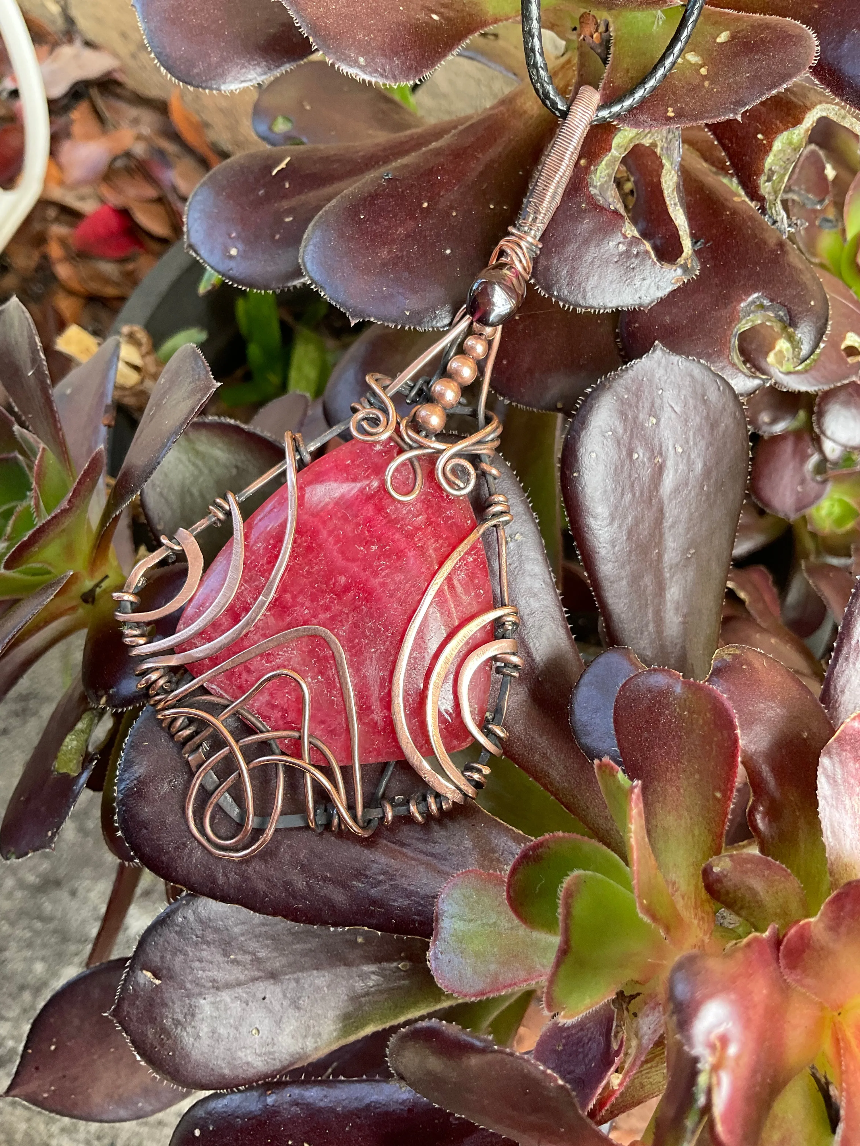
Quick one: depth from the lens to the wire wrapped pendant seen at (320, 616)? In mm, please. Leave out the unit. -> 155
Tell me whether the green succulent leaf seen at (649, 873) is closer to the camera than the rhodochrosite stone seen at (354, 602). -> yep
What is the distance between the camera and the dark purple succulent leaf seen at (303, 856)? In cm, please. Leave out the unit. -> 15.1
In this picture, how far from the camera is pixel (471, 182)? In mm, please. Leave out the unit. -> 165
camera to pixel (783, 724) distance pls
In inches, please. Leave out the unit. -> 5.8
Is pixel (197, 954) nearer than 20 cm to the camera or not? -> yep
